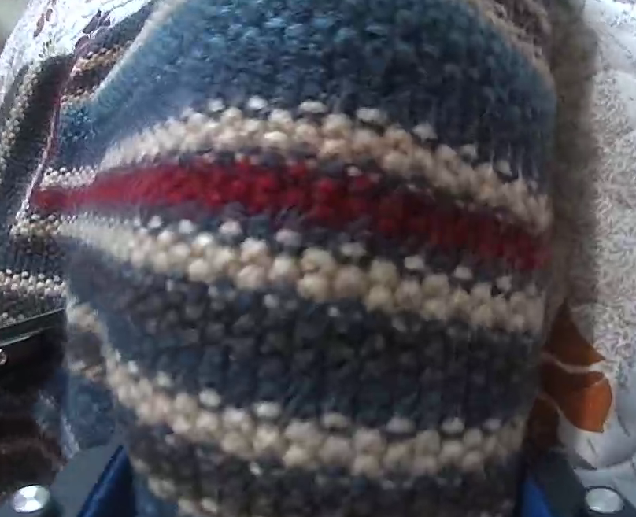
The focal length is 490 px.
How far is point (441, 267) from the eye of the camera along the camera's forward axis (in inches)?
2.71

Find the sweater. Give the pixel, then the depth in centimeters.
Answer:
(317,238), 6.6 centimeters

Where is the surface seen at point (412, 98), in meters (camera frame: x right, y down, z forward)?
(0.014, -0.024, 0.068)

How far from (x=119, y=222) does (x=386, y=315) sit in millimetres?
52

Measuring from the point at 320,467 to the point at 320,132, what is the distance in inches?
1.86

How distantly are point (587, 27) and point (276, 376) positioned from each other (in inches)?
5.14

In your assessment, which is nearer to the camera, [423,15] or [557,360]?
[423,15]

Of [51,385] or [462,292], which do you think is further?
[51,385]

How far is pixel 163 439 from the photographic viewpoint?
7.1 centimetres

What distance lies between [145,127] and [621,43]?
0.412 ft

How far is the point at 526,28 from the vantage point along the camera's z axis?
8.5 cm

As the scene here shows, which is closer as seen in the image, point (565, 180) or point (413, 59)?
point (413, 59)

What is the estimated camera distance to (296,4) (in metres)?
0.07

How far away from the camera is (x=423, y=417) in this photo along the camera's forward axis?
6.8 cm

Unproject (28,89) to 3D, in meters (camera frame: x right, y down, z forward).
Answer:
(-0.139, -0.083, 0.193)

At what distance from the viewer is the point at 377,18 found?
0.220 ft

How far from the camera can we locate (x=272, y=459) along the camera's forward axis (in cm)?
6.4

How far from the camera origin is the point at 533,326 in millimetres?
81
